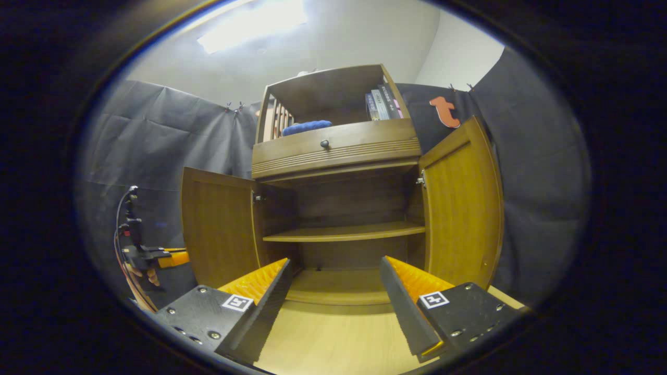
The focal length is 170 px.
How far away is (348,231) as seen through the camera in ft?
1.87

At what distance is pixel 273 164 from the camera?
0.48 m

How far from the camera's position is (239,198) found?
0.42 metres

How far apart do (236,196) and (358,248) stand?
0.63m

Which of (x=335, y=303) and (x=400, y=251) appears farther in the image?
(x=400, y=251)

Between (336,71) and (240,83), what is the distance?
5.599ft

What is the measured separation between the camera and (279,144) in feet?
1.60

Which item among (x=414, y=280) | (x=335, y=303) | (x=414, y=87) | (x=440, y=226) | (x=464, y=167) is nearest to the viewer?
(x=414, y=280)

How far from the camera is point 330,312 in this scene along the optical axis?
41.9 cm

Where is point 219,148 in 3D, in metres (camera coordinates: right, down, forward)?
(-0.652, -0.279, 0.756)

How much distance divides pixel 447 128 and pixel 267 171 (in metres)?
0.97

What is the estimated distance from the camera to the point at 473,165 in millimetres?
178

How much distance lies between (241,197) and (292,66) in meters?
2.02

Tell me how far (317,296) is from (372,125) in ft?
2.30

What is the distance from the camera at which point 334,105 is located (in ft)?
2.72

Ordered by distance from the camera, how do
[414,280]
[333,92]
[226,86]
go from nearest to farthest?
1. [414,280]
2. [333,92]
3. [226,86]

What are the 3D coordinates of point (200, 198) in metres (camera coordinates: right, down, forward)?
(-0.303, 0.017, 0.290)

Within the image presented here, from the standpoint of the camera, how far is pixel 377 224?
68.4 centimetres

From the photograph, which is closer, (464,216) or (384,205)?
(464,216)

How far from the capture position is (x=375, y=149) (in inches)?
16.56

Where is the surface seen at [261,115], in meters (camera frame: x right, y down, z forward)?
(-0.292, -0.341, 0.557)

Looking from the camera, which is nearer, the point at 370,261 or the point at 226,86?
the point at 370,261

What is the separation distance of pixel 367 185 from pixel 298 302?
0.65 metres
